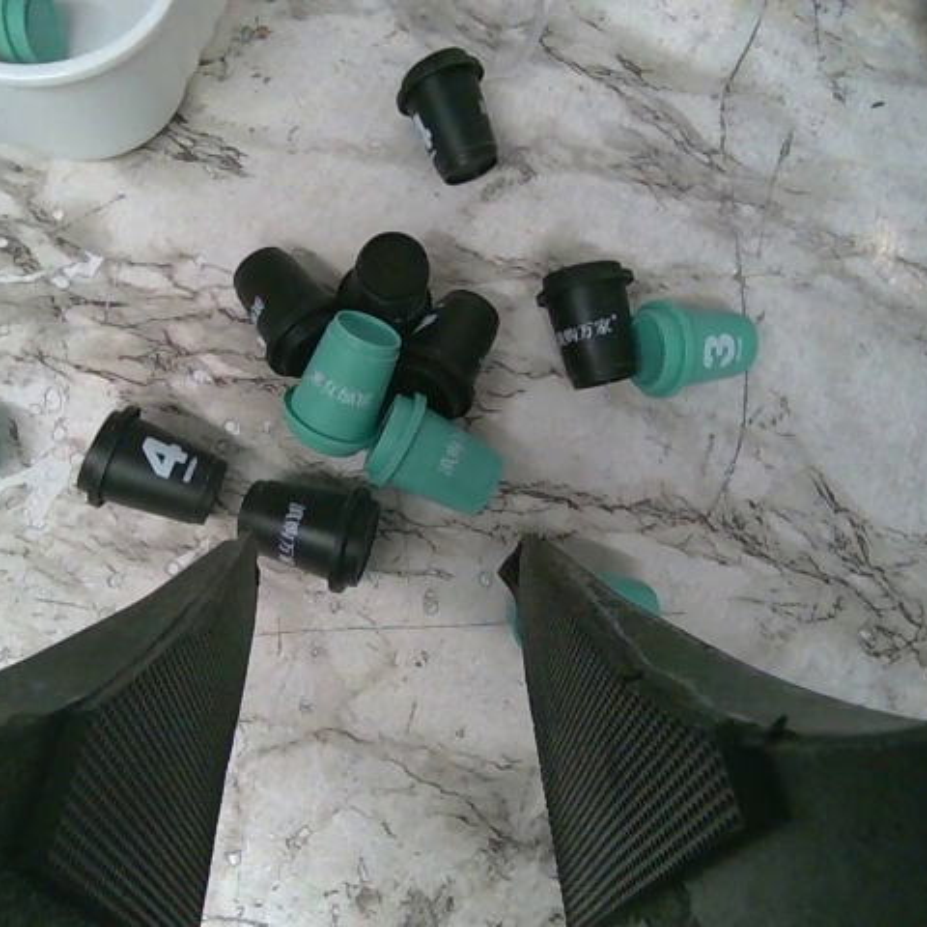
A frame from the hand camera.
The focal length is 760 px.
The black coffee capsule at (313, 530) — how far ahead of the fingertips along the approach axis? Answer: about 6.1 cm
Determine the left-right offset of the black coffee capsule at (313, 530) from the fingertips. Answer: 2.2 cm left
